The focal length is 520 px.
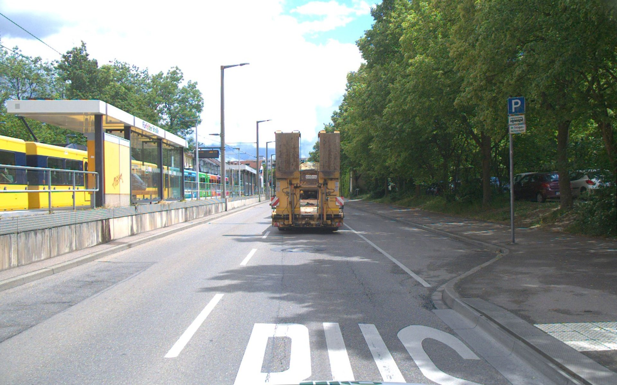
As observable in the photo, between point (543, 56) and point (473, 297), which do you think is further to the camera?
point (543, 56)

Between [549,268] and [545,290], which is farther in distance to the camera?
[549,268]

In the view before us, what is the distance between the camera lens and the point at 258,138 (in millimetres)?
63847

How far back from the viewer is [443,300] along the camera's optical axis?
24.8 ft

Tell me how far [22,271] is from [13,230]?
705mm

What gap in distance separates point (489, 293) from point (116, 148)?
1106 cm

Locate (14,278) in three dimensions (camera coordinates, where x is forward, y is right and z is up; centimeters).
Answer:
(854, -492, -139)

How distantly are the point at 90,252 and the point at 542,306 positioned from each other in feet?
31.6

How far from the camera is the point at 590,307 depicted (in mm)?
6156

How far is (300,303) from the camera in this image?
7.20 metres

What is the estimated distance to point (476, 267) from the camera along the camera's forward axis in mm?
10369

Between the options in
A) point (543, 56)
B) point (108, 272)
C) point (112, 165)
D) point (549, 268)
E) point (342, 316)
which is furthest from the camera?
point (112, 165)

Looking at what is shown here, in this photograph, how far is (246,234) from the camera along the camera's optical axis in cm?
1817

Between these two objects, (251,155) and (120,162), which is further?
(251,155)

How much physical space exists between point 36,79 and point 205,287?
58879 mm

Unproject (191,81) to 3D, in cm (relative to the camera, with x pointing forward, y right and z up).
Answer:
(6969, -1646, 1386)

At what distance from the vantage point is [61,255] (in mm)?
10866

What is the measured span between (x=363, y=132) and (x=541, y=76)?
32671 mm

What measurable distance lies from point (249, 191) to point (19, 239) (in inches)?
1674

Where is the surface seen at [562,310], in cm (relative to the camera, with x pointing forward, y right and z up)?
(607, 291, -135)

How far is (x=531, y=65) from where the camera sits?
48.2ft

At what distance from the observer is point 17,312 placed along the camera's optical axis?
262 inches

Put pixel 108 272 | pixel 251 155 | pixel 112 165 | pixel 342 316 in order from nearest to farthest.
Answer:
pixel 342 316, pixel 108 272, pixel 112 165, pixel 251 155
